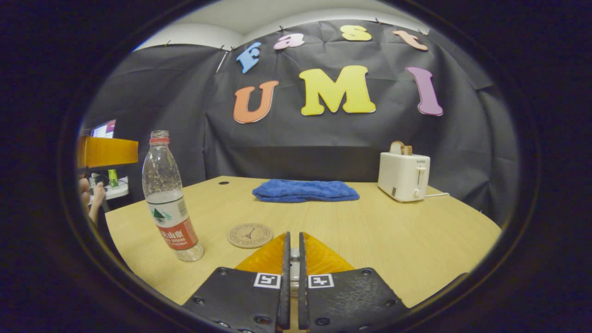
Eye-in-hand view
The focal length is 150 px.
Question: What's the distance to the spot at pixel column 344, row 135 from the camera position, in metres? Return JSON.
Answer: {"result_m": 0.619}

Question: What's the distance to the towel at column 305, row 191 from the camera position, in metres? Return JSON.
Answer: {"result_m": 0.479}

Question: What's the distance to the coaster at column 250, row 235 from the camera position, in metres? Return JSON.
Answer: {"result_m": 0.256}

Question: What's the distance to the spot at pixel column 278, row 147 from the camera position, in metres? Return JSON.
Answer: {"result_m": 0.720}

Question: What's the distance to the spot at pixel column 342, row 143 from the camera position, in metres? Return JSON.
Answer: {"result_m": 0.625}

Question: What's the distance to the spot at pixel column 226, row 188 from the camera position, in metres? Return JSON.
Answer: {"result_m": 0.596}

